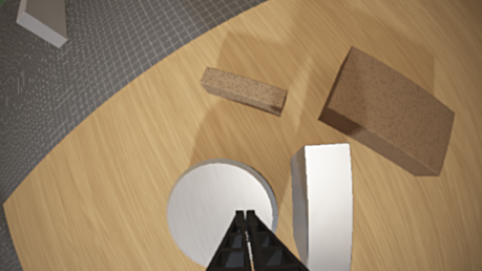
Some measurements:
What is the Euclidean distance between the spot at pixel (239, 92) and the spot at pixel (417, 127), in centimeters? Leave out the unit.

14.2

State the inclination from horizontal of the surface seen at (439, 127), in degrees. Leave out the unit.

0

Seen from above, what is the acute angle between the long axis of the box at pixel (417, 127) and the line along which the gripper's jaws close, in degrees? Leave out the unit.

30

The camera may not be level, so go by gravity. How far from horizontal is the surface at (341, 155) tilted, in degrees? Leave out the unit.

0

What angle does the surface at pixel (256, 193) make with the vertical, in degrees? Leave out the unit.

90

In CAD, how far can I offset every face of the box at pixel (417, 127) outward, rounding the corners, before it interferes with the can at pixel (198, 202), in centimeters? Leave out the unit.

6.7

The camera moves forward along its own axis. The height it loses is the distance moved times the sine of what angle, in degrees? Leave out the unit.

77

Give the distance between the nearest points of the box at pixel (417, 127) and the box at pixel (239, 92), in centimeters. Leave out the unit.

3.1

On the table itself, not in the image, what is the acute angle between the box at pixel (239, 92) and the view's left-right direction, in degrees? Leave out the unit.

21

